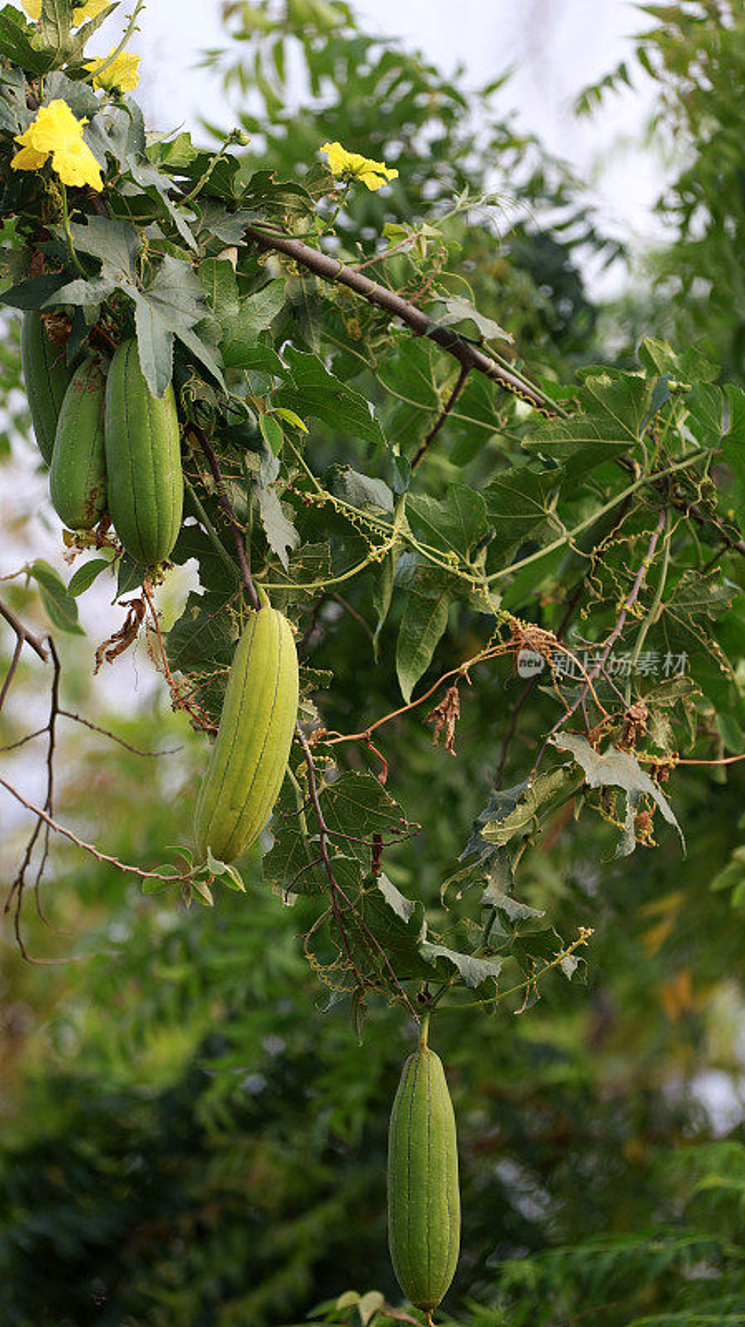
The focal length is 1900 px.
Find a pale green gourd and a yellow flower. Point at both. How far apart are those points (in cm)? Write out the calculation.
Pale green gourd: pixel (422, 1181), depth ≈ 133.4 cm
Yellow flower: pixel (58, 146), depth ≈ 124.5 cm
Offset across the image ≈ 74.3 cm
Depth offset = 133.4 − 124.5 = 8.9 cm
Distance = √(offset across the image² + depth offset²) = √(74.3² + 8.9²) = 74.8 cm
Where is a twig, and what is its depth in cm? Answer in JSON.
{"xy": [404, 315], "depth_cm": 161.5}
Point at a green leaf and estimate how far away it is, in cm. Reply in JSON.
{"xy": [170, 322], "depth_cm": 127.3}
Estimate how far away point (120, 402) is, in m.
1.246
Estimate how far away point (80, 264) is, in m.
1.295
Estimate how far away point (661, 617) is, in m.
1.722
